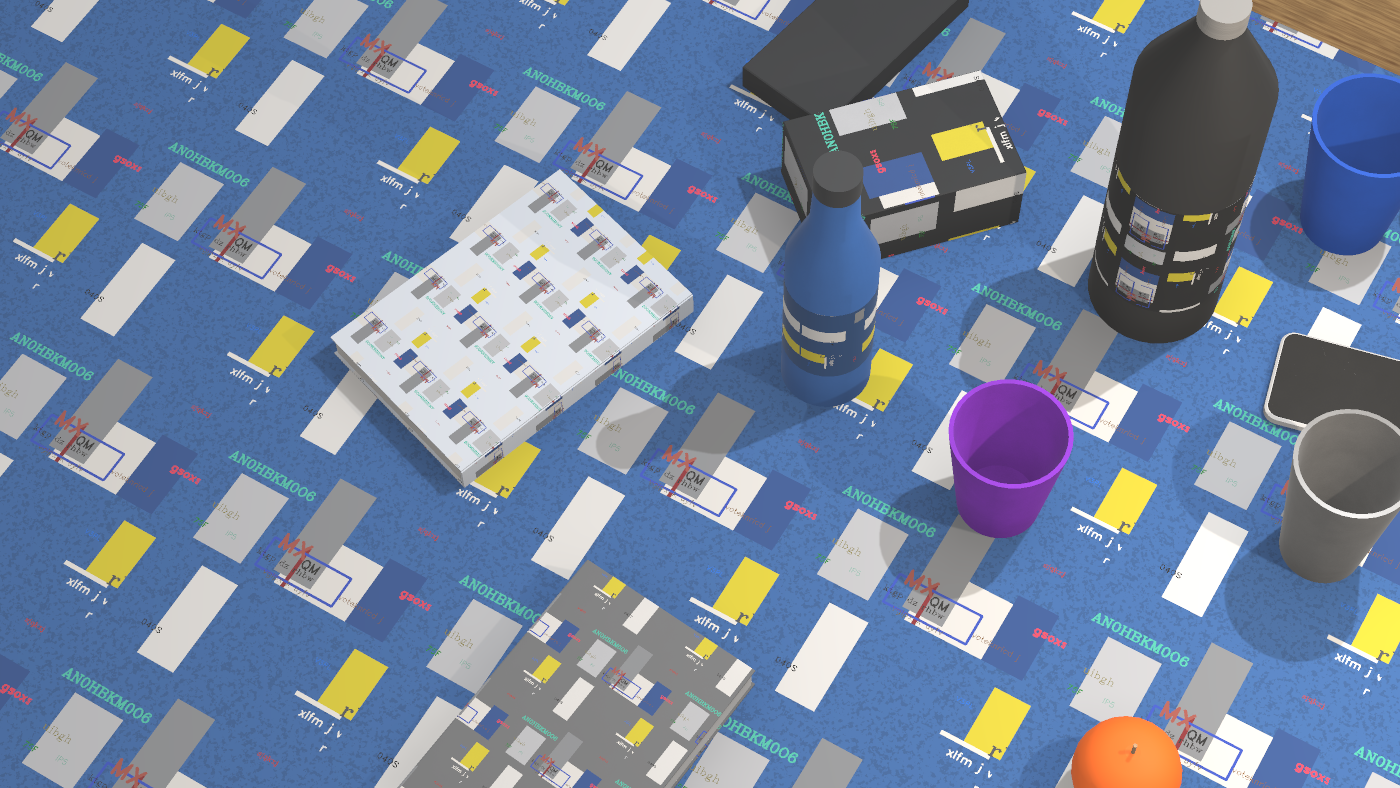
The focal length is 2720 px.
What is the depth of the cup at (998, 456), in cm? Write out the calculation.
True size ≈ 10.1 cm
Edge pixels: (964, 521), (1036, 385)
Size in pixels = √((1036 - 964)² + (521 - 385)²) = 154 px
Depth = focal length · true size / size in pixels = 2720 · 10.1 / 154 = 178.4 cm
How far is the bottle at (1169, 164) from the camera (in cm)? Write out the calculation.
True size ≈ 8.6 cm
Edge pixels: (1115, 153), (1252, 183)
Size in pixels = √((1252 - 1115)² + (183 - 153)²) = 140 px
Depth = focal length · true size / size in pixels = 2720 · 8.6 / 140 = 167.1 cm
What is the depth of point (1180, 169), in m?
1.65
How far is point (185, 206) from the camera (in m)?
1.88
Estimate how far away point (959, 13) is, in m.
1.96
